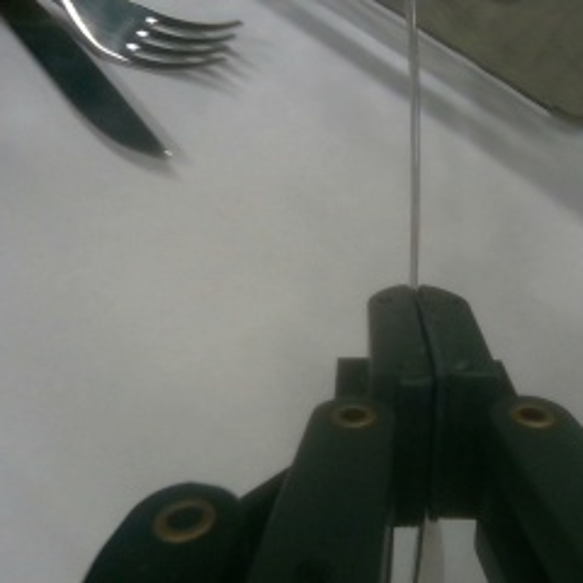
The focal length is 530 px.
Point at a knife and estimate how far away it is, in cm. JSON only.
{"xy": [81, 81], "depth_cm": 18.1}
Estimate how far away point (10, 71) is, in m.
0.189
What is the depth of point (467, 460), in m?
0.075
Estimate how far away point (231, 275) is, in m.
0.160
